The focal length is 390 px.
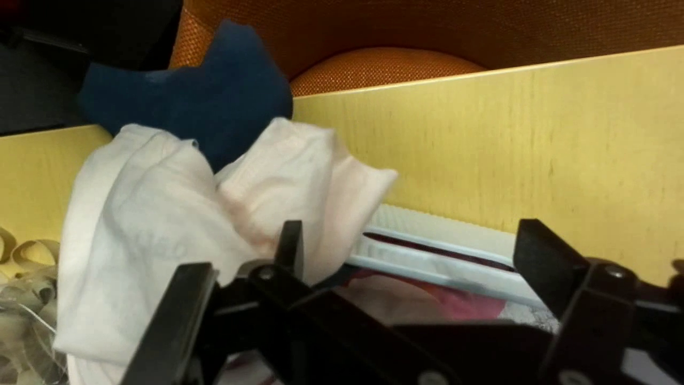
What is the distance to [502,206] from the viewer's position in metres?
0.332

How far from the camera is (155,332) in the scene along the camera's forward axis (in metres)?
0.086

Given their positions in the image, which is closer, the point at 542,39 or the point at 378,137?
the point at 378,137

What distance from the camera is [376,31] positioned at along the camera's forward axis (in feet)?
1.843

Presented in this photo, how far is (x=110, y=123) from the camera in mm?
329

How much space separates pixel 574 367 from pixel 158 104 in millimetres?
334

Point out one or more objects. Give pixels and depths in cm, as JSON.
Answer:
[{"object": "peach shirt", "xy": [284, 176], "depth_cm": 17.8}]

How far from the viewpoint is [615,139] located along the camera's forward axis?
31.2cm

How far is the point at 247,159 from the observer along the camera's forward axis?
183 mm

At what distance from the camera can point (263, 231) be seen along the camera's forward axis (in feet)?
0.570

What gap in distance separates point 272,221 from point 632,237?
0.315m

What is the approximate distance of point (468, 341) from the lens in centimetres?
8.7

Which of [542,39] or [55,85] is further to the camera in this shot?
[55,85]

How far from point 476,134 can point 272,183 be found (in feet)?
0.676

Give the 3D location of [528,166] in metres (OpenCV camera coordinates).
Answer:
(0.154, -0.022, 0.323)

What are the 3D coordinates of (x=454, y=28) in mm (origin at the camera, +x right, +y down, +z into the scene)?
(153, -222, 530)

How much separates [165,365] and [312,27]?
19.48 inches

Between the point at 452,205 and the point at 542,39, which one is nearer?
the point at 452,205
